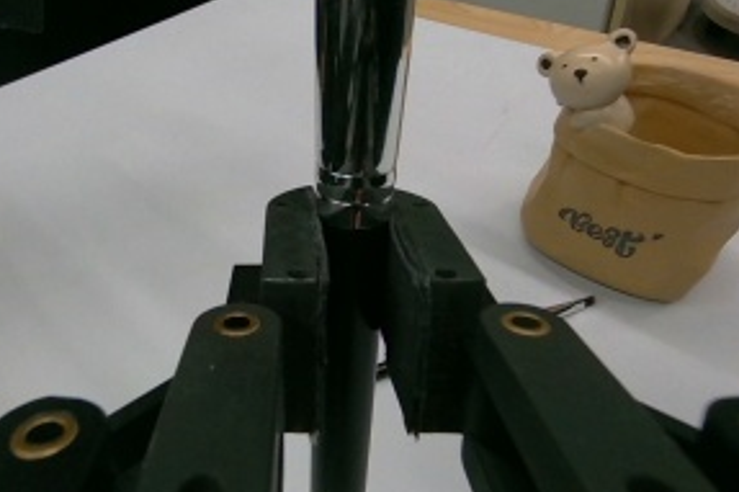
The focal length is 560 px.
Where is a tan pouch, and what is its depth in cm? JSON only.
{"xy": [642, 194], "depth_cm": 21.0}
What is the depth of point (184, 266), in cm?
28.7
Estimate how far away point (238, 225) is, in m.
0.308
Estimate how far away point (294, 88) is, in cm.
42.5
